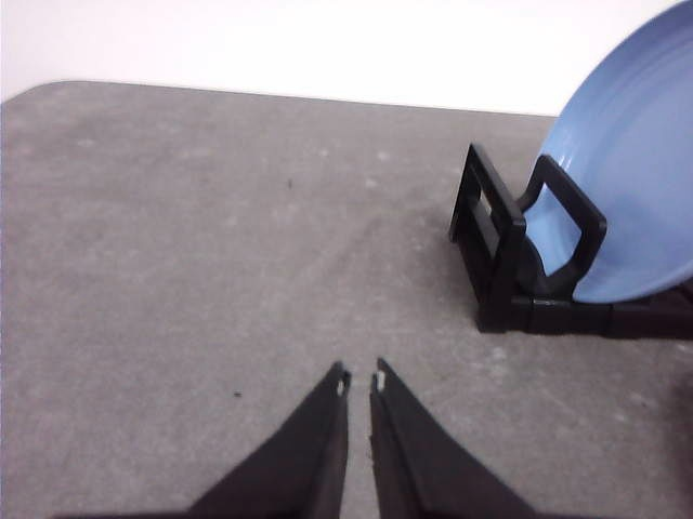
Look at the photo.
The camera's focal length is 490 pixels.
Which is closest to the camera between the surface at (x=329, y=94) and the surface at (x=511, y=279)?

the surface at (x=511, y=279)

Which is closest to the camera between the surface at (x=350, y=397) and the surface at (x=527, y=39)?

the surface at (x=350, y=397)

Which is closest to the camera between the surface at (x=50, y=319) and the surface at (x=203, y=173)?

the surface at (x=50, y=319)

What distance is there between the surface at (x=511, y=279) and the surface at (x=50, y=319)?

0.269 metres

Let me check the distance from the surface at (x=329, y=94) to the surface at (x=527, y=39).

0.277 metres

